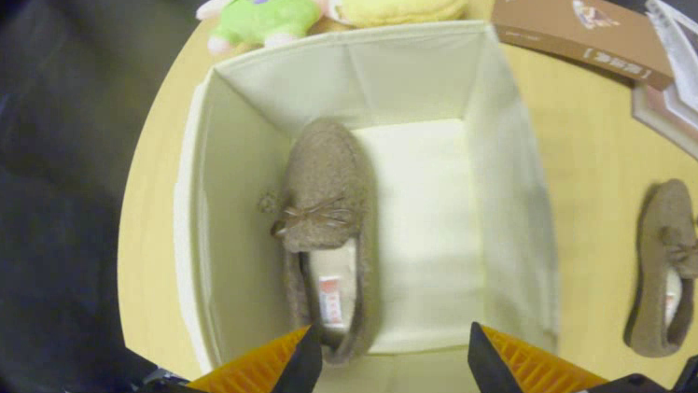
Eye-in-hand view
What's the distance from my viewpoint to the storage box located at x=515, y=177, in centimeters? About 16.6 centimeters from the camera.
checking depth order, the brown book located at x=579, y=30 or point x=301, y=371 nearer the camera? Point x=301, y=371 is in front.
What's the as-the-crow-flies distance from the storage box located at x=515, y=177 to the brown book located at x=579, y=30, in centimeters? 31.7 centimeters
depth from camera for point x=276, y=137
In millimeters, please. The depth is 289 millimeters.
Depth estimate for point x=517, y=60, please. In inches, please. Depth: 12.5 inches.
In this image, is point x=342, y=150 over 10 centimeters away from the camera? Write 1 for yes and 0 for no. 1
